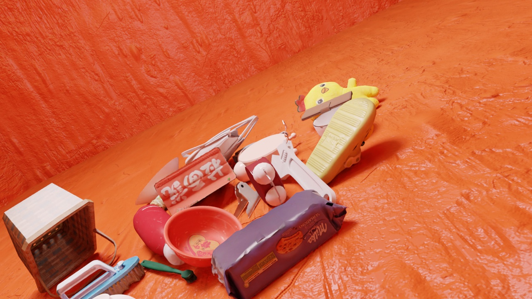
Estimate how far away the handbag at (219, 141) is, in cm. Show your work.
Opposite edges: (183, 157), (257, 117)
Physical size parallel to the image plane ≈ 23.1 cm
Size in pixels = √((257 - 183)² + (157 - 117)²) = 84 px
Focal length ≈ 380 px
Distance = focal length · physical size / size in pixels = 380 · 23.1 / 84 = 104.5 cm
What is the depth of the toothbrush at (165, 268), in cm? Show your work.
Opposite edges: (143, 260), (196, 279)
Physical size parallel to the image plane ≈ 10.0 cm
Size in pixels = √((196 - 143)² + (279 - 260)²) = 56 px
Distance = focal length · physical size / size in pixels = 380 · 10.0 / 56 = 67.9 cm
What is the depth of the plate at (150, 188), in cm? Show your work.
Opposite edges: (176, 157), (140, 204)
Physical size parallel to the image plane ≈ 16.9 cm
Size in pixels = √((176 - 140)² + (204 - 157)²) = 59 px
Distance = focal length · physical size / size in pixels = 380 · 16.9 / 59 = 108.8 cm
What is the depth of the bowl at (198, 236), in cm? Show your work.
Opposite edges: (226, 210), (182, 262)
Physical size parallel to the image plane ≈ 11.2 cm
Size in pixels = √((226 - 182)² + (262 - 210)²) = 68 px
Distance = focal length · physical size / size in pixels = 380 · 11.2 / 68 = 62.6 cm
